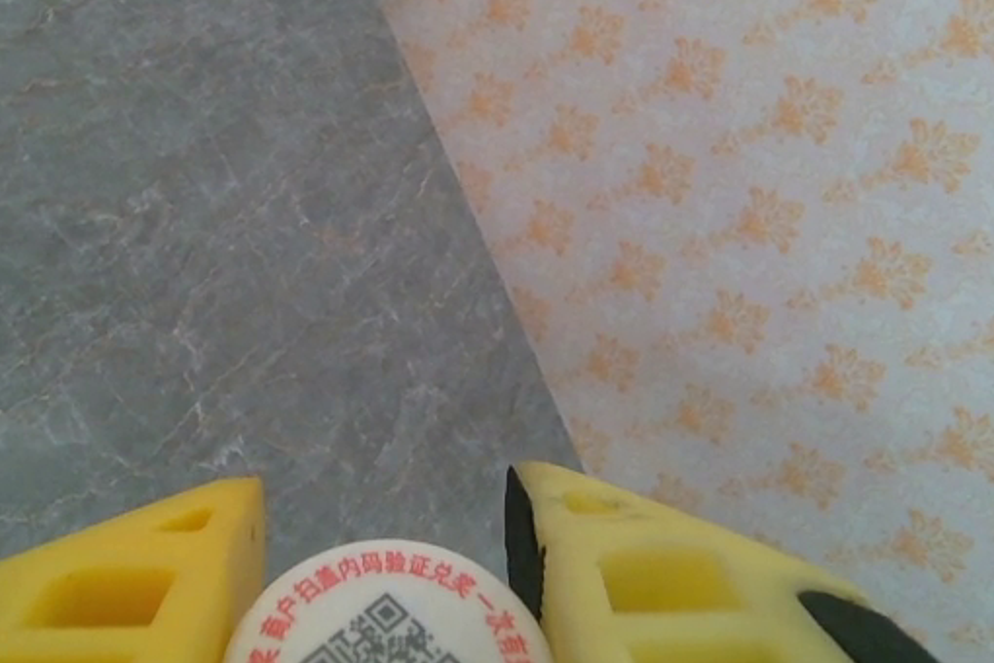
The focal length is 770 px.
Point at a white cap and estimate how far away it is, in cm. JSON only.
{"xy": [373, 613], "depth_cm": 6.8}
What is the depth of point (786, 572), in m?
0.065
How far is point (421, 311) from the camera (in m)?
0.609
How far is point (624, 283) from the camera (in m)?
0.712
